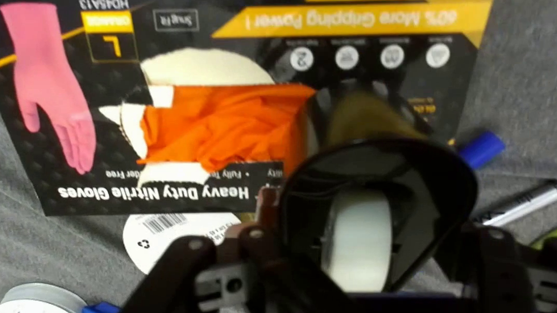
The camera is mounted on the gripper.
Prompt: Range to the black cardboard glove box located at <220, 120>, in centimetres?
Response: 20

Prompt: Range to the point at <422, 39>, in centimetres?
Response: 18

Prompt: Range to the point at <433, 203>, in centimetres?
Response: 14

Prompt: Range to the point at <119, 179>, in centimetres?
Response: 23

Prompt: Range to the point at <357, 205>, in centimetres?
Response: 15

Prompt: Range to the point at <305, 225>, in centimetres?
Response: 15

